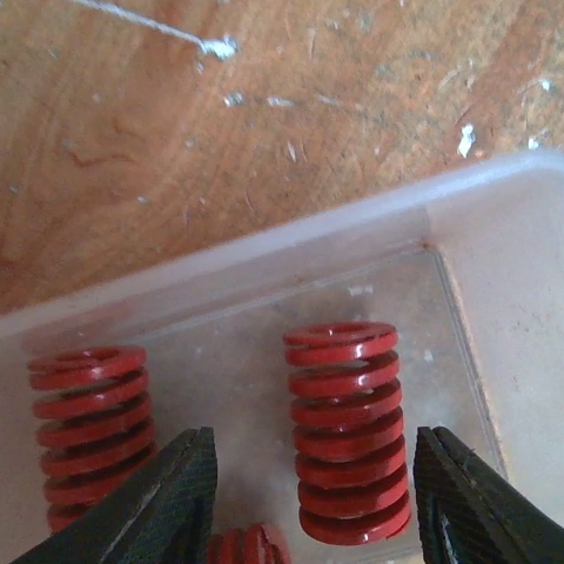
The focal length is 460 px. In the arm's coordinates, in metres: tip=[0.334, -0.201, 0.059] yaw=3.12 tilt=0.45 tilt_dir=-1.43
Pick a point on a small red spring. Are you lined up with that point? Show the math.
Small red spring: at (350, 463)
Going straight down, the gripper lands at: (319, 425)
Offset right in the image ≈ 0.007 m
Offset up in the image ≈ -0.010 m
Image right, in the arm's axes = (cos(yaw), sin(yaw)) = (cos(3.12), sin(3.12)) = (-1.000, 0.022)
Image up, in the arm's axes = (-sin(yaw), cos(yaw)) = (-0.022, -1.000)
Move = offset right × image right + offset up × image up = 0.007 × (-1.000, 0.022) + (-0.010) × (-0.022, -1.000) = (-0.007, 0.010) m
New position = tip + move = (0.334, -0.201) + (-0.007, 0.010) = (0.327, -0.191) m
Distance to move = √((-0.007)² + 0.010²) = 0.012 m
Lined up (within 0.02 m)? 0.012 < 0.02, so yes
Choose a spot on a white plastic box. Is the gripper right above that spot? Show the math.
White plastic box: at (488, 259)
Going straight down, the gripper lands at: (319, 425)
Offset right in the image ≈ 0.048 m
Offset up in the image ≈ 0.041 m
Image right, in the arm's axes = (cos(yaw), sin(yaw)) = (cos(3.12), sin(3.12)) = (-1.000, 0.022)
Image up, in the arm's axes = (-sin(yaw), cos(yaw)) = (-0.022, -1.000)
Move = offset right × image right + offset up × image up = 0.048 × (-1.000, 0.022) + 0.041 × (-0.022, -1.000) = (-0.049, -0.040) m
New position = tip + move = (0.334, -0.201) + (-0.049, -0.040) = (0.285, -0.241) m
Distance to move = √((-0.049)² + (-0.040)²) = 0.063 m
Lined up (within 0.02 m)? 0.063 ≥ 0.02, so no
